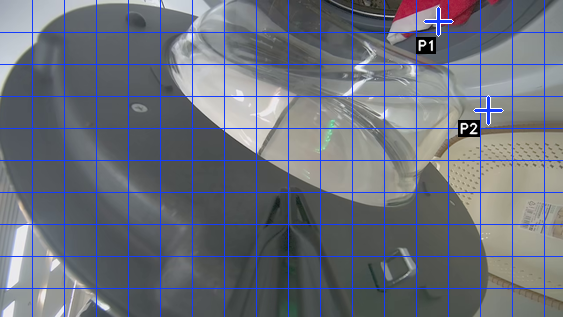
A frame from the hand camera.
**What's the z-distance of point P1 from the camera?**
About 31.9 cm.

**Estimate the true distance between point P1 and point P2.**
Somewhere around 18.0 cm.

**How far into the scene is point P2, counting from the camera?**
Estimated at 36.6 cm.

